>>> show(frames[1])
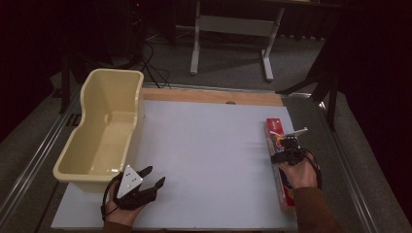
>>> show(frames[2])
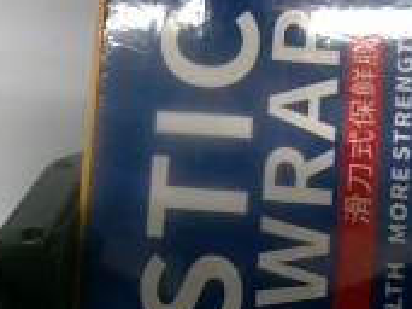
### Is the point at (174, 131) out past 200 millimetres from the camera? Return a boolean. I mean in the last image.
false

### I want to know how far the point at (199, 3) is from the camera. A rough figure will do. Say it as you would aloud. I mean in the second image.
eighty-one millimetres

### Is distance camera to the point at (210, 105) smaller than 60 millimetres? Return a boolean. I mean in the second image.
false

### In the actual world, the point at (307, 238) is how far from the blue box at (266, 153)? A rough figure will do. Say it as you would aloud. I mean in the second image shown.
fourteen millimetres

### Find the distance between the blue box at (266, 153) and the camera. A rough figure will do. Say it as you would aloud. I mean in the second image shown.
seventy-nine millimetres

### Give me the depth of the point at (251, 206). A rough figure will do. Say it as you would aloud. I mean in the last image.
seventy-eight millimetres

